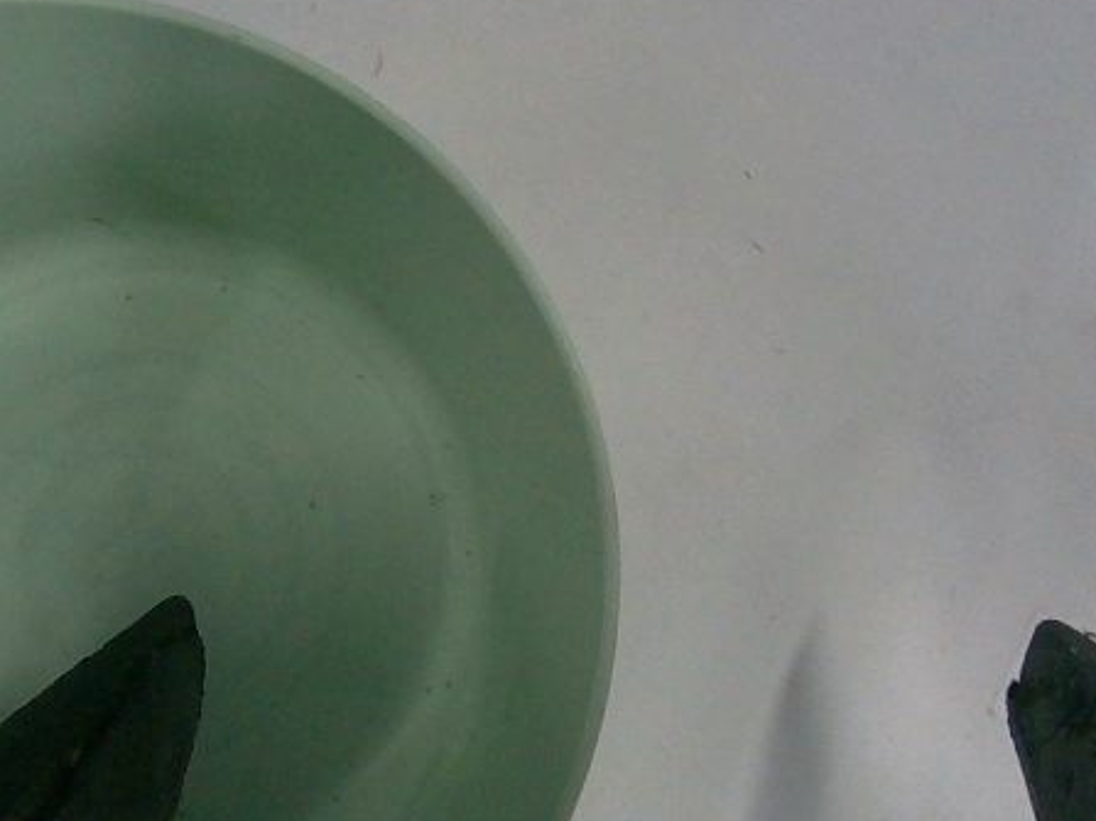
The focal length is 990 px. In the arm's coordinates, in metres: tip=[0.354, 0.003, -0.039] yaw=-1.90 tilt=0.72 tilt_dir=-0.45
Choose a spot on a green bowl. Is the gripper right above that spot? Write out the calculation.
Green bowl: at (109, 314)
Going straight down, the gripper lands at: (612, 636)
Offset right in the picture ≈ -0.066 m
Offset up in the picture ≈ 0.042 m
Picture right, in the arm's axes = (cos(yaw), sin(yaw)) = (cos(-1.90), sin(-1.90)) = (-0.323, -0.946)
Picture up, in the arm's axes = (-sin(yaw), cos(yaw)) = (0.946, -0.323)
Move = offset right × picture right + offset up × picture up = -0.066 × (-0.323, -0.946) + 0.042 × (0.946, -0.323) = (0.061, 0.049) m
Goal = tip + move = (0.354, 0.003) + (0.061, 0.049) = (0.415, 0.052) m
Distance to move = √(0.061² + 0.049²) = 0.078 m
Lined up (within 0.02 m)? 0.078 ≥ 0.02, so no
